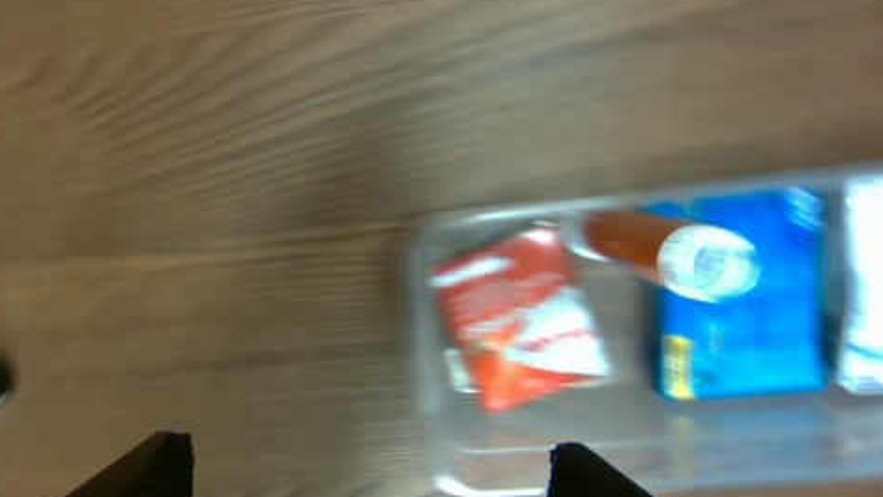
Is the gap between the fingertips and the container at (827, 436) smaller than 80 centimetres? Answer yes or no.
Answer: yes
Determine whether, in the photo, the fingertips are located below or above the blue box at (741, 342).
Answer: below
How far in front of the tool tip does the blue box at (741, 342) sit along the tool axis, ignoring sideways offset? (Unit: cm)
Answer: 19.1 centimetres
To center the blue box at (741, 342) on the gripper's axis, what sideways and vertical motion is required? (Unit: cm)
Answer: 19.5 centimetres to the right and 10.9 centimetres down
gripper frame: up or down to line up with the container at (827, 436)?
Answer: down
